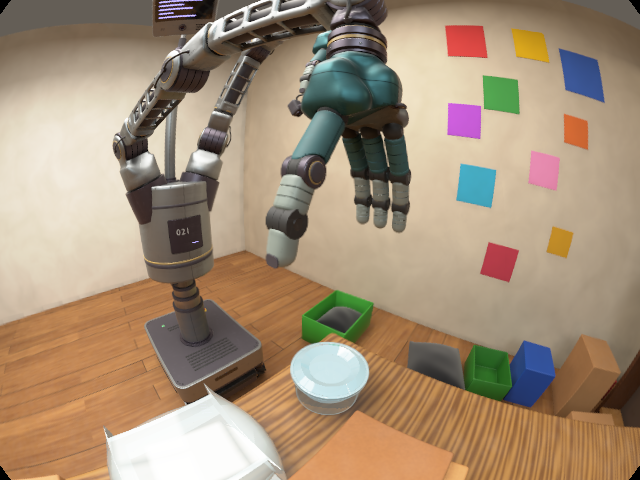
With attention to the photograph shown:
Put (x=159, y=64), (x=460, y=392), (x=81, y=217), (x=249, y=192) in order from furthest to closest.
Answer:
(x=249, y=192), (x=159, y=64), (x=81, y=217), (x=460, y=392)

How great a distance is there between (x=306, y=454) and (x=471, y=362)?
4.476 feet

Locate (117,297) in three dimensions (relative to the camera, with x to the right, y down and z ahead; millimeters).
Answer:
(-2032, 577, 1703)

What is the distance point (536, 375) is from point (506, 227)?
972mm

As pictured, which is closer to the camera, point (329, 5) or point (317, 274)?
point (329, 5)

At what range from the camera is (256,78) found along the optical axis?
240.0 centimetres

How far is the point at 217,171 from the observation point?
0.954 metres

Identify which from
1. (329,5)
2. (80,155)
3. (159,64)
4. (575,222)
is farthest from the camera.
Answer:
(159,64)

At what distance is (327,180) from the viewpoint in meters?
2.089

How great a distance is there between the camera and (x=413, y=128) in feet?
4.915

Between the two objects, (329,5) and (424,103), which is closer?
(329,5)

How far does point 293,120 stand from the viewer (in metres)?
2.184

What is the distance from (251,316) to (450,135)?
2.038m

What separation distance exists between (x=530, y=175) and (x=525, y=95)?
548mm

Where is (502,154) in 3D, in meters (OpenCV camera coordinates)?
(1.190, -0.557, 1.144)

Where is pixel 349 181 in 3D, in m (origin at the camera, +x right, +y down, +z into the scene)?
(0.250, -0.496, 1.948)

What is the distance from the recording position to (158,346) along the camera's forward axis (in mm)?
984

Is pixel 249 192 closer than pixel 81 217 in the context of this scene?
No

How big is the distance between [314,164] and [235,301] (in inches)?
79.78

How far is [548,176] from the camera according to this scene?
958 mm

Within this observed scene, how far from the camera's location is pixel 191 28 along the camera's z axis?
2.077 ft

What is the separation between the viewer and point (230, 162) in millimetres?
2694

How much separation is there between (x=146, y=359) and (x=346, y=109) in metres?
1.783
